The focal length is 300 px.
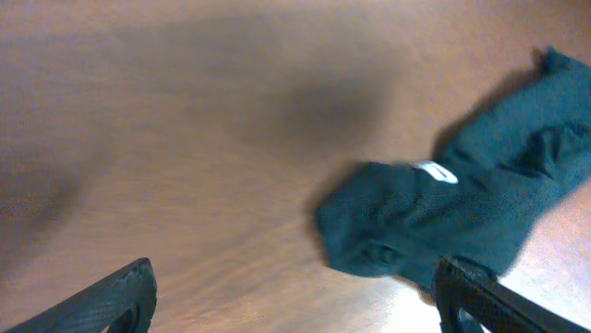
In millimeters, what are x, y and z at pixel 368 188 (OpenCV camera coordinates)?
(67, 19, 278)

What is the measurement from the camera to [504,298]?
0.066 metres

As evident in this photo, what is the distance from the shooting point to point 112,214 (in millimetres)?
235

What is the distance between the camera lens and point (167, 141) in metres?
0.266

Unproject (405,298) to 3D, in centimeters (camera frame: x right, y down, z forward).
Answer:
(9.9, 11.9, 27.1)

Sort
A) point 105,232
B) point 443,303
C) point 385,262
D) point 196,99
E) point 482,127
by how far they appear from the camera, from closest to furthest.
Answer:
point 443,303
point 105,232
point 385,262
point 196,99
point 482,127

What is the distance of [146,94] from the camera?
277 millimetres

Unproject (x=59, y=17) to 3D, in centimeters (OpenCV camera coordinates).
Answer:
(-22.5, -14.3, 28.2)

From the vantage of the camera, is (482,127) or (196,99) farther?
(482,127)

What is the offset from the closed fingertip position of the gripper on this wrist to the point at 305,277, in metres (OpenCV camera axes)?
(0.009, 0.060, 0.160)

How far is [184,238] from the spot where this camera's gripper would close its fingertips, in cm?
17.4

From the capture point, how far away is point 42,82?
0.843 ft

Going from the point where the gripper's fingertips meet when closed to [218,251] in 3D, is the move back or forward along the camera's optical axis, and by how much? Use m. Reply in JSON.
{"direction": "forward", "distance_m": 0.150}

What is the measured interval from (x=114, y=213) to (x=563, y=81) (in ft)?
1.811

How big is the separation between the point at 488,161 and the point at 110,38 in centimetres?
41.6

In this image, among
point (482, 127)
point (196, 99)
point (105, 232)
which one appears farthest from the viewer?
point (482, 127)

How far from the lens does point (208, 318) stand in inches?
8.92

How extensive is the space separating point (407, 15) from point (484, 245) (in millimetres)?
311

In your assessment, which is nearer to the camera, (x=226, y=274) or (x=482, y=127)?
(x=226, y=274)

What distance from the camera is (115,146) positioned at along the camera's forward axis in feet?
0.833

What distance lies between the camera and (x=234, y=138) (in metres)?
0.283

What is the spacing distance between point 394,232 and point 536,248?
19.4 centimetres

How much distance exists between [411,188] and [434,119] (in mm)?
122

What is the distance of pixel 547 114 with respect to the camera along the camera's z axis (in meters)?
0.386

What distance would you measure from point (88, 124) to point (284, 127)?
0.568ft

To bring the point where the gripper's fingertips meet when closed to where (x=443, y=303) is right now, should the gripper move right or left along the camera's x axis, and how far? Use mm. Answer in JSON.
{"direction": "right", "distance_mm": 46}
